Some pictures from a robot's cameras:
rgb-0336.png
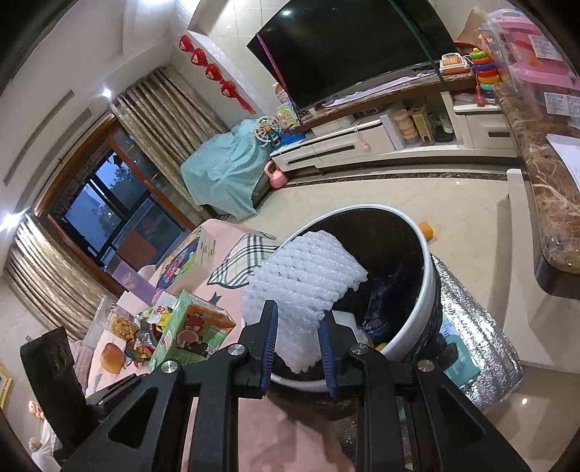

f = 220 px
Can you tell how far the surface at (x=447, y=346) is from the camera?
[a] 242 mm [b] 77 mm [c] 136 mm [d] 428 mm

c

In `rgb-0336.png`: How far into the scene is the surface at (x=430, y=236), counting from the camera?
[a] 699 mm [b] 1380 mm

a

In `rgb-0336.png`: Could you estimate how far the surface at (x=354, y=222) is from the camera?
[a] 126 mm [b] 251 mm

b

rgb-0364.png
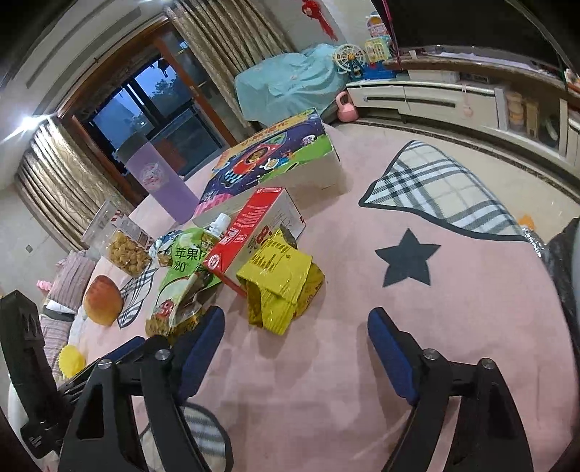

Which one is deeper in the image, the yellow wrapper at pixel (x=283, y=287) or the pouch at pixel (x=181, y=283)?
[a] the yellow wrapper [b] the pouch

b

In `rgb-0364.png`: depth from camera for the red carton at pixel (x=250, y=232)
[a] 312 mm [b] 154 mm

b

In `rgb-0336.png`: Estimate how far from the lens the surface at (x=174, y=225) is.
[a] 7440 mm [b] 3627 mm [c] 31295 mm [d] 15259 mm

b

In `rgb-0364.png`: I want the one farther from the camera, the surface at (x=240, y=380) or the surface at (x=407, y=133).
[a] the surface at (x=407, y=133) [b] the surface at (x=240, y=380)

a

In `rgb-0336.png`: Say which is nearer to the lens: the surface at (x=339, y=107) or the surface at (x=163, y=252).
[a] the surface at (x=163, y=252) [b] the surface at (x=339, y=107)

b

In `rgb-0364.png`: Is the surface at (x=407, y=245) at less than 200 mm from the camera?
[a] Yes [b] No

a

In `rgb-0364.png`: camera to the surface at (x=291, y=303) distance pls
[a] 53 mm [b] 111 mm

b

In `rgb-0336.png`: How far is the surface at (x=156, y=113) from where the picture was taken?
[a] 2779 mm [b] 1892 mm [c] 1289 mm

b

